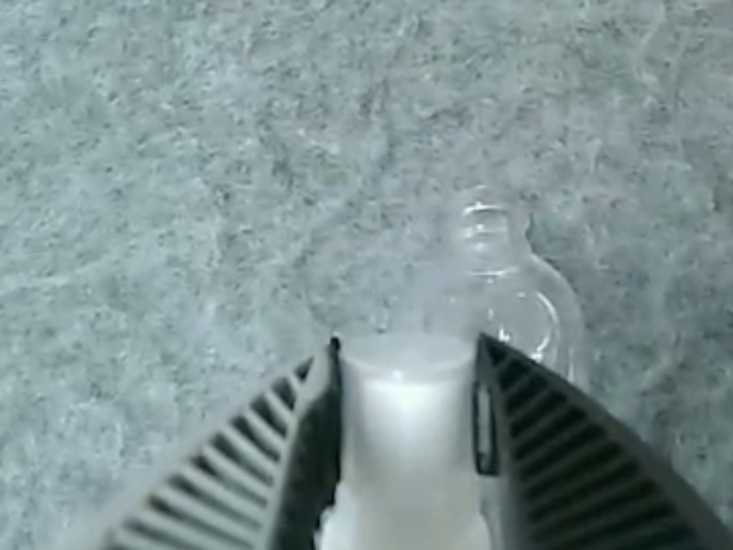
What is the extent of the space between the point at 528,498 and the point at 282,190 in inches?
7.25

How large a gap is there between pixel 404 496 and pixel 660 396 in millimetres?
112

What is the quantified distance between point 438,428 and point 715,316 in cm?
12.5

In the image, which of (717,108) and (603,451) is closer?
(603,451)

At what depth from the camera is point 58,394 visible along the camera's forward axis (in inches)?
10.37

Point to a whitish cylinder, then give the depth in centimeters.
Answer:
(398, 518), 13.3 centimeters

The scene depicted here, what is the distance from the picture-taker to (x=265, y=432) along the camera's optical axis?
0.367 feet

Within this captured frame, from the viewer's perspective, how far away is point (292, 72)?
0.287m

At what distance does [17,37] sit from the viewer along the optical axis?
1.052 feet

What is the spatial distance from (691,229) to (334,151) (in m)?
0.105

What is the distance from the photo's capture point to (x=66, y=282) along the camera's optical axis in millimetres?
275

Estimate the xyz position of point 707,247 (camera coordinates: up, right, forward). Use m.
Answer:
(0.007, 0.089, 0.233)

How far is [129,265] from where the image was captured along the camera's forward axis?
0.890ft

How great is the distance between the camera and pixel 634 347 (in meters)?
0.228

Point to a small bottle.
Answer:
(505, 298)

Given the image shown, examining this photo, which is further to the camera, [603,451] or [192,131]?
[192,131]

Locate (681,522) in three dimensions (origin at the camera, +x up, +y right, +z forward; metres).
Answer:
(-0.025, 0.032, 0.091)

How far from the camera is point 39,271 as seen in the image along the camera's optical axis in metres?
0.279

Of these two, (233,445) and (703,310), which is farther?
(703,310)
